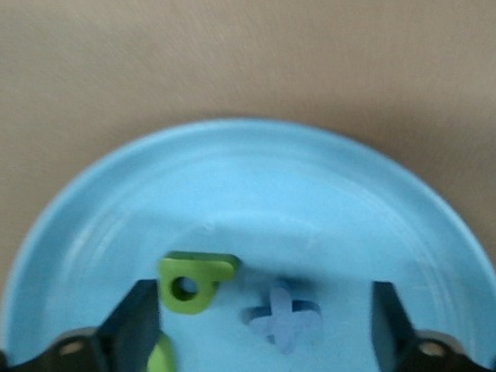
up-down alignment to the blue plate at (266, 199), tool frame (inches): up 1.6
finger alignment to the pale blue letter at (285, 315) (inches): right 0.3; down 0.3
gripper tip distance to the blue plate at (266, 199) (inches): 1.7
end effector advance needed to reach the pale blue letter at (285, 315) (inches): 0.6
